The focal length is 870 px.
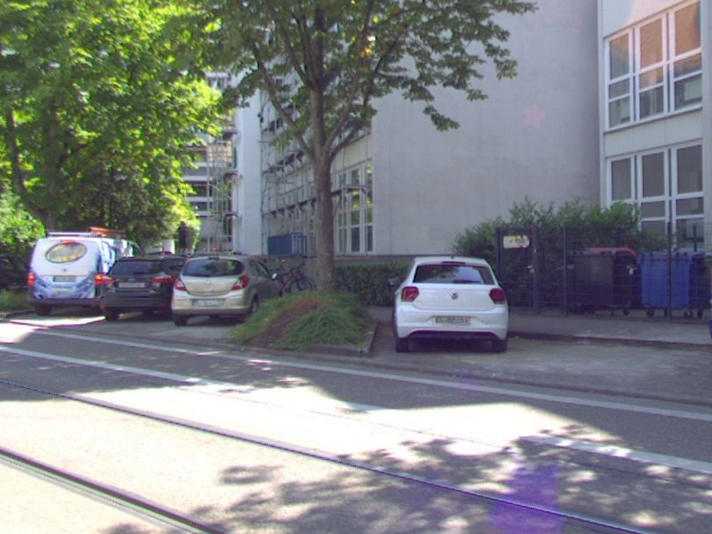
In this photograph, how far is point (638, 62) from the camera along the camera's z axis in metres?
24.6

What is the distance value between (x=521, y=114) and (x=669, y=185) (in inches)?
241

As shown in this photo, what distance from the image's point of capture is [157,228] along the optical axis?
35608 mm

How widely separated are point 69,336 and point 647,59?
18.6 m

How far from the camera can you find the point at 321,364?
1280 centimetres

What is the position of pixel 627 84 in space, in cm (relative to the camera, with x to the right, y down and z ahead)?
(810, -529, 2499)

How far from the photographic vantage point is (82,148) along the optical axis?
32.0 meters

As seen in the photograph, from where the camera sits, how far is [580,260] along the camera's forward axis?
17.9 meters

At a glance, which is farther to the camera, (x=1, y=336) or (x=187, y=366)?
(x=1, y=336)

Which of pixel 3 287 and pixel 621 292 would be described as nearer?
pixel 621 292

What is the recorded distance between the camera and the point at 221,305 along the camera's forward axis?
1859cm

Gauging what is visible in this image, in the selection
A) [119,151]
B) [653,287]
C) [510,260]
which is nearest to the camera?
[653,287]

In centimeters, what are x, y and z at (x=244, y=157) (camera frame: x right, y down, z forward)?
(-534, -521, 4401)

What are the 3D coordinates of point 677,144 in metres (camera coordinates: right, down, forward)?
(8.70, -3.22, 22.55)

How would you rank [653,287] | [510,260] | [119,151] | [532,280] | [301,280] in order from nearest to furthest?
1. [653,287]
2. [532,280]
3. [510,260]
4. [301,280]
5. [119,151]

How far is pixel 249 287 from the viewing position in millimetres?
18811

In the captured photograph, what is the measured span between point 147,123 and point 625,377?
19178 mm

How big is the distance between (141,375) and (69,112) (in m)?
16.0

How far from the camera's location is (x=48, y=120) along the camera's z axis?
27.0 metres

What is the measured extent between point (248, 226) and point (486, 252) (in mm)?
24380

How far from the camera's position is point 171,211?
30.9 m

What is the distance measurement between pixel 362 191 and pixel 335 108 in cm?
721

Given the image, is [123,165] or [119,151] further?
[119,151]
